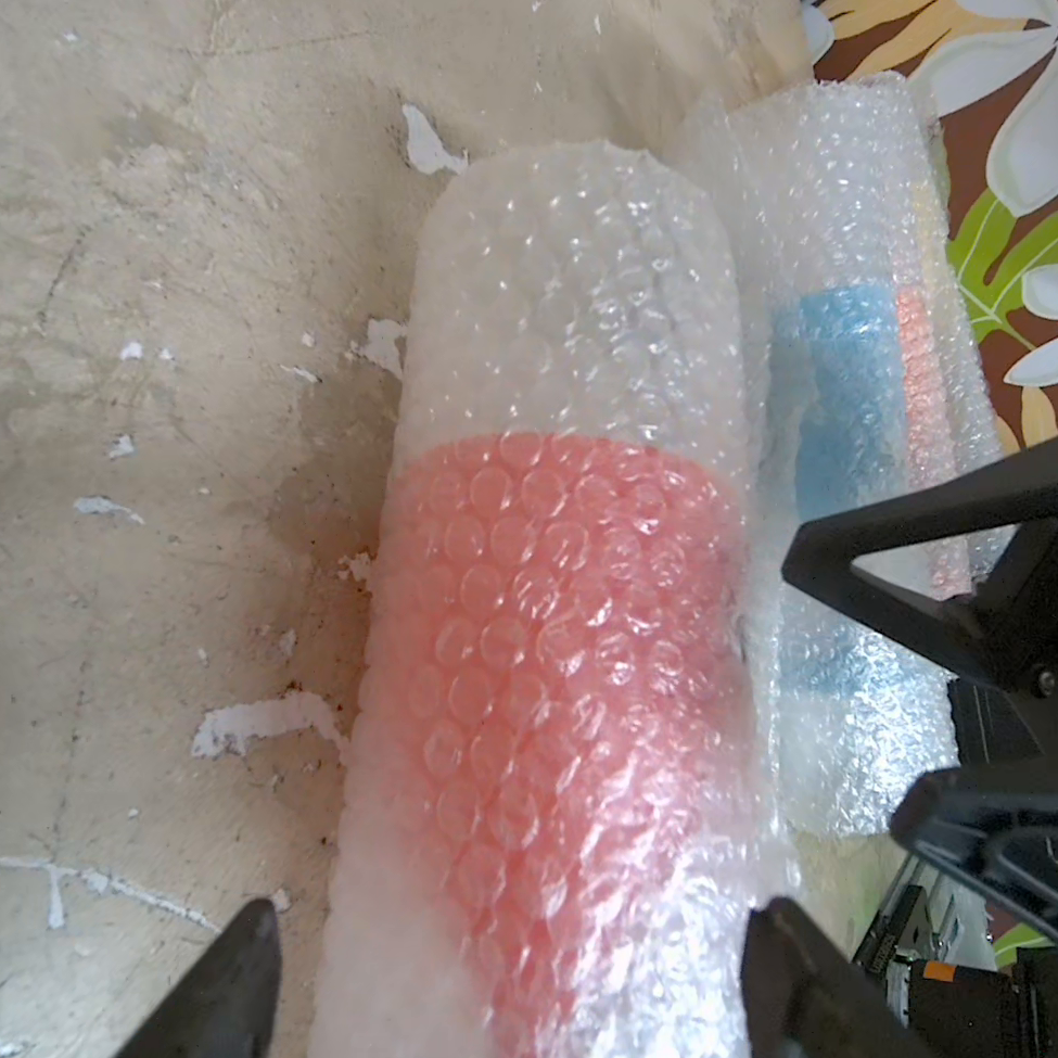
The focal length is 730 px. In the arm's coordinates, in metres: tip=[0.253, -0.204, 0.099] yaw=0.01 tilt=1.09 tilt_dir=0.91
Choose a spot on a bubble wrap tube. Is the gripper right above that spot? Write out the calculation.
Bubble wrap tube: pixel (559, 861)
Spot straight below the gripper: (193, 882)
Offset right in the picture ~ 0.030 m
Offset up in the picture ~ 0.006 m
Picture right, in the arm's axes = (cos(yaw), sin(yaw)) = (cos(0.01), sin(0.01)) = (1.000, 0.010)
Picture up, in the arm's axes = (-sin(yaw), cos(yaw)) = (-0.010, 1.000)
Move = offset right * picture right + offset up * picture up = 0.030 * (1.000, 0.010) + 0.006 * (-0.010, 1.000) = (0.030, 0.006) m
New position = tip + move = (0.253, -0.204) + (0.030, 0.006) = (0.283, -0.198) m
Length of the move = sqrt(0.030**2 + 0.006**2) = 0.031 m
Lined up (within 0.02 m)? 0.031 >= 0.02, so no
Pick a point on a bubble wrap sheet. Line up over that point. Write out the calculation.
Bubble wrap sheet: pixel (819, 174)
Spot straight below the gripper: (193, 882)
Offset right in the picture ~ 0.196 m
Offset up in the picture ~ 0.247 m
Picture right, in the arm's axes = (cos(yaw), sin(yaw)) = (cos(0.01), sin(0.01)) = (1.000, 0.010)
Picture up, in the arm's axes = (-sin(yaw), cos(yaw)) = (-0.010, 1.000)
Move = offset right * picture right + offset up * picture up = 0.196 * (1.000, 0.010) + 0.247 * (-0.010, 1.000) = (0.194, 0.249) m
New position = tip + move = (0.253, -0.204) + (0.194, 0.249) = (0.447, 0.045) m
Length of the move = sqrt(0.194**2 + 0.249**2) = 0.316 m
Lined up already (within 0.02 m)? 0.316 >= 0.02, so no
